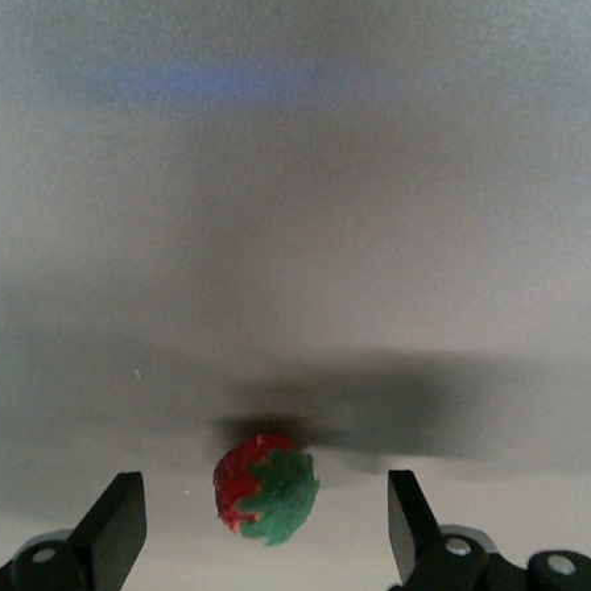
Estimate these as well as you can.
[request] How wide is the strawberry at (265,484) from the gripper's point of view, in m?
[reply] 0.03
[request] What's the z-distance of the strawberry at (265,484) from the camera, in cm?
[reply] 15
